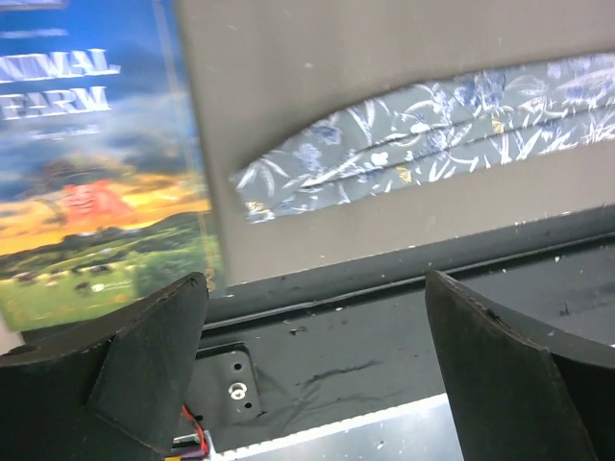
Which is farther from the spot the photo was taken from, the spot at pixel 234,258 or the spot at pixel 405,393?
spot at pixel 405,393
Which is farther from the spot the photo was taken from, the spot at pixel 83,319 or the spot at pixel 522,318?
spot at pixel 83,319
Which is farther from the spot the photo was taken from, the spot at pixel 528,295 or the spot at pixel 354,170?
spot at pixel 528,295
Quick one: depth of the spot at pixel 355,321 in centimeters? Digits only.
31.2
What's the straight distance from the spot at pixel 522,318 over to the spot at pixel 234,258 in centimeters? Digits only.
21.0
